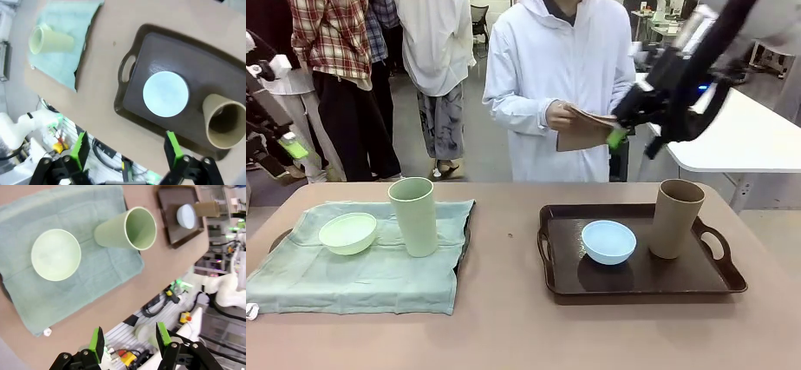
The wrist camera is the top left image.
Determine the physical width of the blue bowl seen at (166, 93). Measure in inches. No need to be exact. Answer: 5
At what distance from the camera does the blue bowl seen at (166, 93) appear, in inches? No need to be exact. Answer: 13
